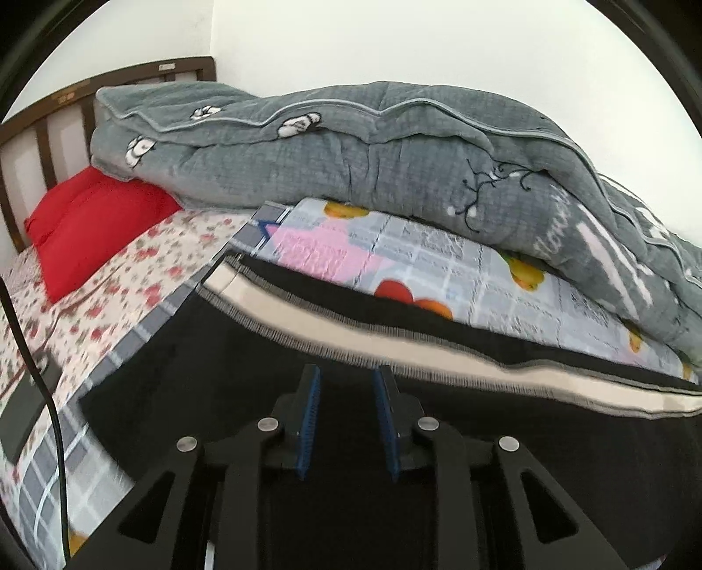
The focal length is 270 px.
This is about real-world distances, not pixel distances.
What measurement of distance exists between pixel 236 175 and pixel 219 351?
27.4cm

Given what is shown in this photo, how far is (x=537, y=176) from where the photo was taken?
0.834ft

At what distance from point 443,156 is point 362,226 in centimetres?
14.4

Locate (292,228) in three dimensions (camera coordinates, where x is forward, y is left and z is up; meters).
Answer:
(0.313, 0.066, 0.092)

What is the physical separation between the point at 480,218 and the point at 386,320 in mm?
186

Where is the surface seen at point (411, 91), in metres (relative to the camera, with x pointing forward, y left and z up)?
(0.287, -0.092, 0.303)

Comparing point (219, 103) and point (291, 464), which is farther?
point (219, 103)

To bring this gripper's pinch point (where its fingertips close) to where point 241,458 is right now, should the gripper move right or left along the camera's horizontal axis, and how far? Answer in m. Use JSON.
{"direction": "left", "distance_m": 0.030}

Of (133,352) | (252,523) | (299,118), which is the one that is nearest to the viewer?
(252,523)

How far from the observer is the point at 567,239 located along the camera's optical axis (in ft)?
0.755

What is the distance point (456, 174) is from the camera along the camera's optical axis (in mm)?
292

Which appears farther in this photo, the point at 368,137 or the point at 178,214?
the point at 178,214

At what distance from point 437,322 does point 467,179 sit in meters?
0.191

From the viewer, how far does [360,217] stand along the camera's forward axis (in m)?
0.327

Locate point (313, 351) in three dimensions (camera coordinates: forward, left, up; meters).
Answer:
(0.201, 0.025, -0.035)

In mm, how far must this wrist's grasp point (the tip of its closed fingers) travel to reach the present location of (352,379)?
61

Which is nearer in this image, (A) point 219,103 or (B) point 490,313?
(B) point 490,313

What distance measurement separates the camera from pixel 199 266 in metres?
0.283

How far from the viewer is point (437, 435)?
73 mm

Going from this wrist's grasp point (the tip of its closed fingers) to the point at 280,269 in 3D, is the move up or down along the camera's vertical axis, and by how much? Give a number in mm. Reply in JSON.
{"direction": "up", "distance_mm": 70}

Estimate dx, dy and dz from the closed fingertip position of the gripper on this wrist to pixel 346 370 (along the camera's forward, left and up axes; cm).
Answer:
(6.2, 0.0, -1.3)

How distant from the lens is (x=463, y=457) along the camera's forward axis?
2.45 inches

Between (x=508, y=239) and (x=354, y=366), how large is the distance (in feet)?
0.804

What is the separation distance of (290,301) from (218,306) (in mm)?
65

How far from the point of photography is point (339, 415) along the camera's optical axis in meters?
0.167

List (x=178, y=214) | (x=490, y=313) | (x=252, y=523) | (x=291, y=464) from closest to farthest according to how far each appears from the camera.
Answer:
(x=252, y=523) → (x=291, y=464) → (x=490, y=313) → (x=178, y=214)

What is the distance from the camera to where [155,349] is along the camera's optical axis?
0.576 ft
